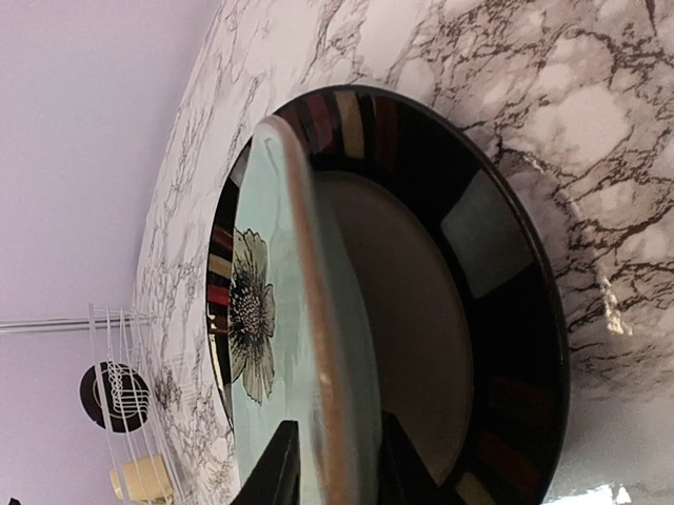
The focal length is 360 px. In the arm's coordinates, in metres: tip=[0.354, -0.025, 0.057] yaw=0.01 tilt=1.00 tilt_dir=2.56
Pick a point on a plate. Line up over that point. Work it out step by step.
Plate: pixel (363, 132)
Going straight down, the gripper lands at: (414, 401)
Gap right in the image ≈ -0.012 m
Gap up in the image ≈ 0.093 m
Image right, in the arm's axes = (cos(yaw), sin(yaw)) = (cos(0.01), sin(0.01)) = (1.000, 0.010)
Image up, in the arm's axes = (-sin(yaw), cos(yaw)) = (-0.010, 1.000)
Move = gap right × image right + gap up × image up = -0.012 × (1.000, 0.010) + 0.093 × (-0.010, 1.000) = (-0.013, 0.093) m
Goal = tip + move = (0.354, -0.025) + (-0.013, 0.093) = (0.341, 0.068) m
Length of the move = √((-0.013)² + 0.093²) = 0.094 m
Already lined up (within 0.02 m)? 0.094 ≥ 0.02, so no
